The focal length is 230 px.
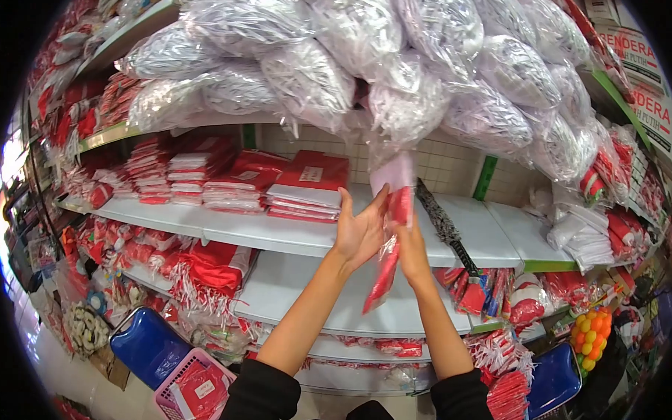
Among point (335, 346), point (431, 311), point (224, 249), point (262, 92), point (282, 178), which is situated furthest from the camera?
point (335, 346)

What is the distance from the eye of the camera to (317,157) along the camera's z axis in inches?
28.58

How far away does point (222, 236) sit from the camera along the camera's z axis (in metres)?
0.503

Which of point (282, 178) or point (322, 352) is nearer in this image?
point (282, 178)

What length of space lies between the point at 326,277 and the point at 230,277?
1.608ft

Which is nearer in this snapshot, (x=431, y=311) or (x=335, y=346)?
(x=431, y=311)

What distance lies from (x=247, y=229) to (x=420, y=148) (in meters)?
0.592

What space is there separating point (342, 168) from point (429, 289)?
45.3 cm

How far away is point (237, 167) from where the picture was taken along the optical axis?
2.318 ft

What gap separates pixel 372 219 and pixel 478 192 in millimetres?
629

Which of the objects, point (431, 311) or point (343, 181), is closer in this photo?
point (431, 311)

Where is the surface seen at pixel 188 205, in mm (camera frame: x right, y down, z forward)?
(-459, -17, 594)

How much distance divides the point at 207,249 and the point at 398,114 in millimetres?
739

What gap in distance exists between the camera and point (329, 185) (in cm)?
59.4

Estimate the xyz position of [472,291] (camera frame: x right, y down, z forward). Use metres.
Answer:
(0.485, 0.293, 0.664)

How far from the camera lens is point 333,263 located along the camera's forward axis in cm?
33.5

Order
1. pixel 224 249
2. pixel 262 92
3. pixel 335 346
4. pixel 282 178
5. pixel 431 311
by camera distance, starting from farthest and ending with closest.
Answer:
1. pixel 335 346
2. pixel 224 249
3. pixel 282 178
4. pixel 431 311
5. pixel 262 92

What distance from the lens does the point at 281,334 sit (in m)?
0.283

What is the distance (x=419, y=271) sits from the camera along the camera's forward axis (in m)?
0.315

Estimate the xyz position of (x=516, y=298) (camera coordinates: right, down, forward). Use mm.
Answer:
(696, 343, 616)

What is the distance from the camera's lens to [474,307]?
66.2cm

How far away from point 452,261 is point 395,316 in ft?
1.138

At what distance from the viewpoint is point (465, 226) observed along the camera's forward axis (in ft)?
2.031
